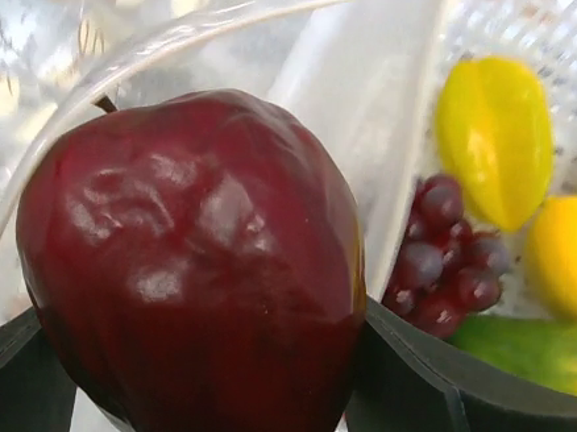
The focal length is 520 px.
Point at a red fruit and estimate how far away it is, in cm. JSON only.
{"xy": [191, 240], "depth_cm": 9.0}
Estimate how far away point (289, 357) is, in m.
0.096
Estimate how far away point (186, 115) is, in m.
0.099
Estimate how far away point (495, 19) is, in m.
0.293
